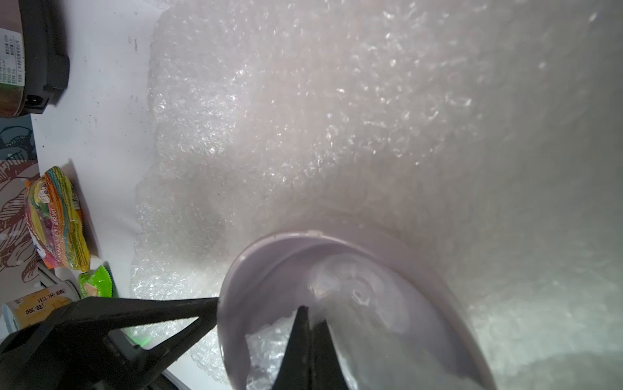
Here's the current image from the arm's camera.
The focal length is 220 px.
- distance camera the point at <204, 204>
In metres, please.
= 0.194
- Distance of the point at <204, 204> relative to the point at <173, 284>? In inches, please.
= 4.2
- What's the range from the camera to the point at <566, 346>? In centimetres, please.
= 10.4
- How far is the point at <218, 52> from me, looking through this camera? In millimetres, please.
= 161
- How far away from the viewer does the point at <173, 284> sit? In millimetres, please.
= 237
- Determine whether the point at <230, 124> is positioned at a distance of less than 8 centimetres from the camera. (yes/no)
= No
